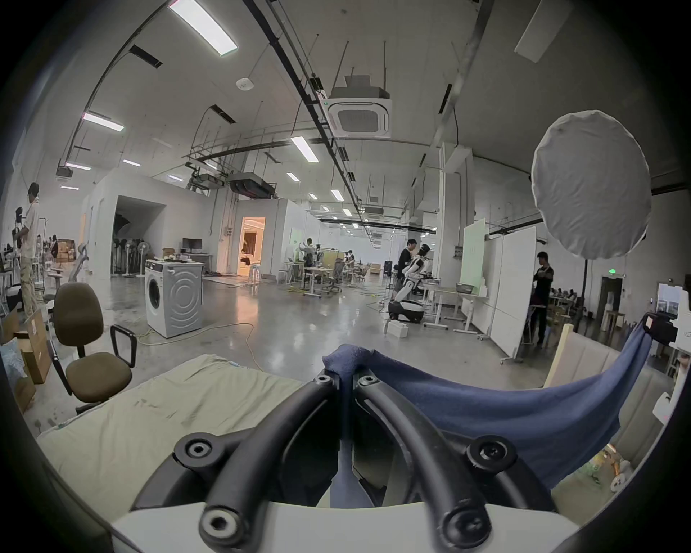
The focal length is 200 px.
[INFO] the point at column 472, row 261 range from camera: 3.56 m
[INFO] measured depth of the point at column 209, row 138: 5.08 m
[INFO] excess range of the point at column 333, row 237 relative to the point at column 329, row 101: 4.79 m
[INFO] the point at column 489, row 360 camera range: 2.06 m
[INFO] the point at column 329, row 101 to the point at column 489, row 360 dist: 4.10 m
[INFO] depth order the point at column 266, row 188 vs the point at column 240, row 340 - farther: the point at column 266, row 188
